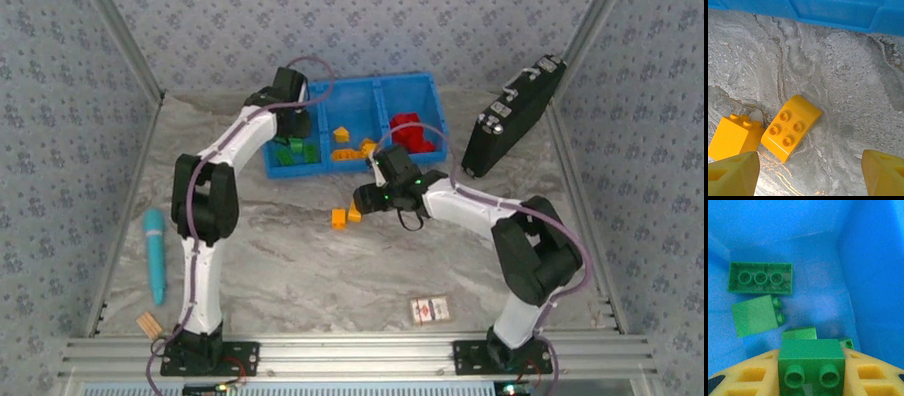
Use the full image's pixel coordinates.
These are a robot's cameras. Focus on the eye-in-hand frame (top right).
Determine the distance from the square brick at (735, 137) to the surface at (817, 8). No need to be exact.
Best guess: 13 centimeters.
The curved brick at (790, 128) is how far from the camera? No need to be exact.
Roughly 15 centimeters.
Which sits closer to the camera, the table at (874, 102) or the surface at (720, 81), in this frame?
Pretty sure it's the table at (874, 102).
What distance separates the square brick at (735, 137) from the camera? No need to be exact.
Around 14 centimeters.
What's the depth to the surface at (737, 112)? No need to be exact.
About 18 centimeters.
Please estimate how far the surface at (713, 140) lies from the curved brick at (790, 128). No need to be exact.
Estimated: 7 centimeters.
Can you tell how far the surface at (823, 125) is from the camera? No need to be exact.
That's 16 centimeters.
